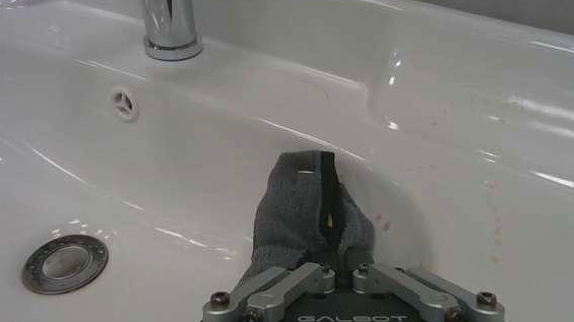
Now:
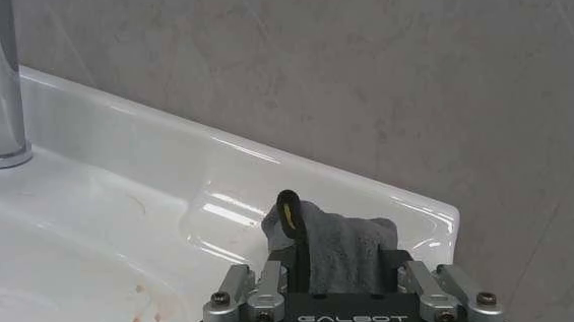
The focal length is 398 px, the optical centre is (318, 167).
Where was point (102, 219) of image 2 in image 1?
[289, 106]
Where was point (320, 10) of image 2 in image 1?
out of view
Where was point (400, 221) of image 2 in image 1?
out of view
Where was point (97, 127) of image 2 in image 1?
[262, 8]
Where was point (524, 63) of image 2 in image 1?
out of view
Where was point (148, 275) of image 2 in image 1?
[355, 160]
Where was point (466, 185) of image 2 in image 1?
out of view
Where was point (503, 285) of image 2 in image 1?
out of view
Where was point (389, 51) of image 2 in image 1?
out of view
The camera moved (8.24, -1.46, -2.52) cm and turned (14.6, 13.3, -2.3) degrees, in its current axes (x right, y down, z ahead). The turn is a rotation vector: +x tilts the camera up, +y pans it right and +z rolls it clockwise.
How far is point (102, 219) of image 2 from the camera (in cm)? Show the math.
Match in image 1: (289, 106)
Lens distortion: small
Without the rotation = (289, 106) rotated by (-14.6, -13.3, 2.3) degrees = (193, 205)
Disparity in x = 193 - 102 = 91 px
Pixels from centre = 193 - 318 = -125 px
Depth = (focal length * move right - pixels from centre * move ahead) / disparity = (398 * 8.24 - (-125) * (-2.52)) / 91 = (3279.52 - 315) / 91 = 2964.52 / 91 = 32.6 cm
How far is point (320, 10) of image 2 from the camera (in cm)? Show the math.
Match in image 1: out of view, so can't triangulate
Estimated depth ~ 32.4 cm
